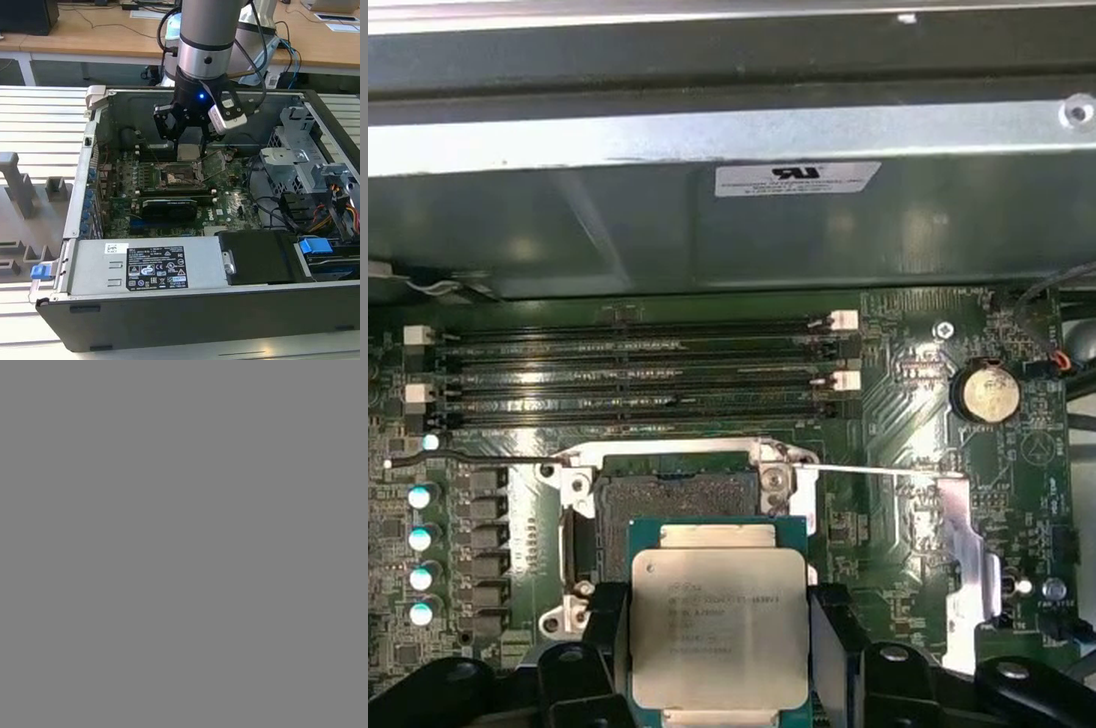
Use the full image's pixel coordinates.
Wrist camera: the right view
Tell me if the coin battery @ 988,390 is nearer to the camera than 50 centimetres.

Yes

Which one is more distant from the lens: point 657,218 or point 715,427?

point 715,427

What distance separates point 969,265 from the camera, in centimeters?

21

distance camera point 954,490
(in centimeters)

19

How far away does point 416,296 sit from the point where this was shot, in centimeters?

21

